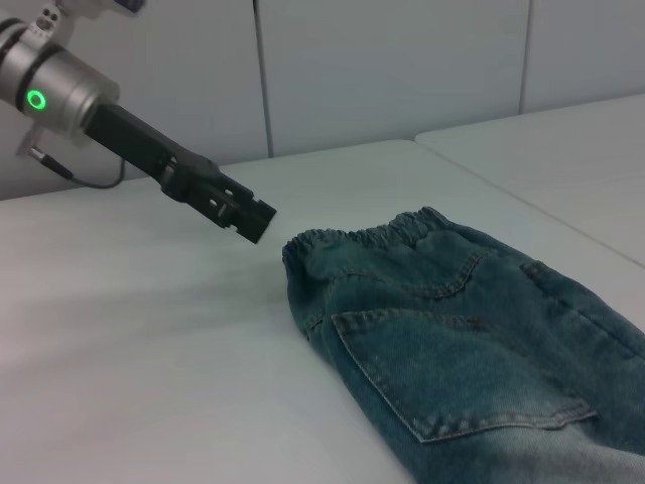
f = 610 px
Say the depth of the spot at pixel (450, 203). 65.3 cm.
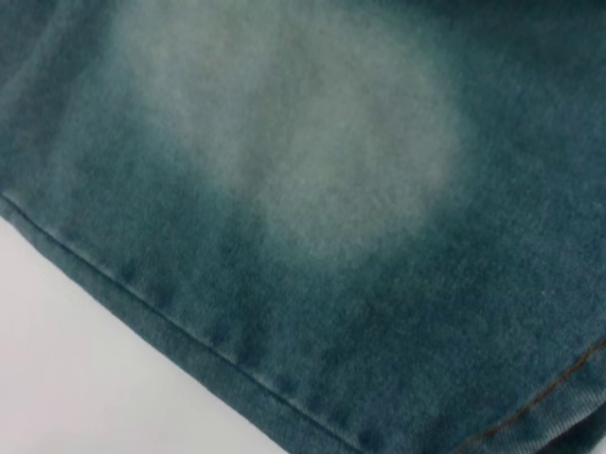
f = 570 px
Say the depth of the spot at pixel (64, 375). 25.5 cm.
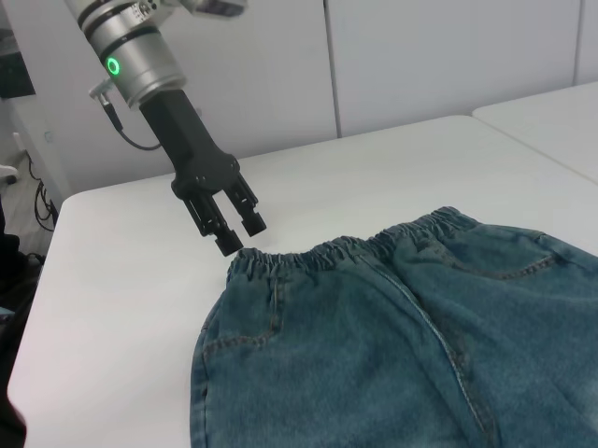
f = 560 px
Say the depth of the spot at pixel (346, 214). 63.9 cm.
